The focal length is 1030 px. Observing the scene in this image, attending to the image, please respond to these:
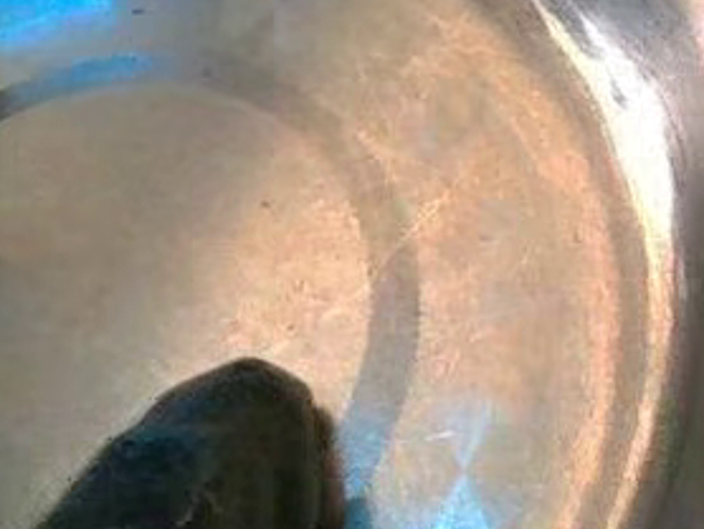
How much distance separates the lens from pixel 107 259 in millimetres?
133

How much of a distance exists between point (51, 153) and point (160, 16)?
23 mm

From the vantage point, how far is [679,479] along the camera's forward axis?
0.292 feet

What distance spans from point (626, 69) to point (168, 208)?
5.9 cm

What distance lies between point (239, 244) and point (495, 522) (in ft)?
0.158

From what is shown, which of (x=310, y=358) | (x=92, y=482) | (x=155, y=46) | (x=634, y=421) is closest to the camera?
(x=92, y=482)

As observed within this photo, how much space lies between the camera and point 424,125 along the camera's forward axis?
0.124 m

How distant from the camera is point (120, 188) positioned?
136 mm

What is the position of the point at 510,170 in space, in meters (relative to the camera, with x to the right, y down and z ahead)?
(0.018, -0.011, 0.116)

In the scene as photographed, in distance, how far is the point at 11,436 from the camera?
127mm

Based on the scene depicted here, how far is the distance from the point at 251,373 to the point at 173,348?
3.1cm

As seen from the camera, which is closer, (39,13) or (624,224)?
(624,224)

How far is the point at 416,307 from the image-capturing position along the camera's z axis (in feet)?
0.387

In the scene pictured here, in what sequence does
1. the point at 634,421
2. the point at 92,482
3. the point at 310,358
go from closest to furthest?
the point at 92,482 → the point at 634,421 → the point at 310,358

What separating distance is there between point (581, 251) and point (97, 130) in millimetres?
67

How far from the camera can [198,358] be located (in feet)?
0.403

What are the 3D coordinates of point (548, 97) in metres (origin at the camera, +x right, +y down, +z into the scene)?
(0.023, -0.019, 0.117)

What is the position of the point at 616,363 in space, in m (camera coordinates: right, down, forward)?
(0.027, 0.010, 0.101)

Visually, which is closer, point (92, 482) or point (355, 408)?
point (92, 482)

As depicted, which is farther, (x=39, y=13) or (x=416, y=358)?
(x=39, y=13)

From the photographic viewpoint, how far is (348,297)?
0.397 ft

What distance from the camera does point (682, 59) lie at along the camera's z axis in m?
0.106
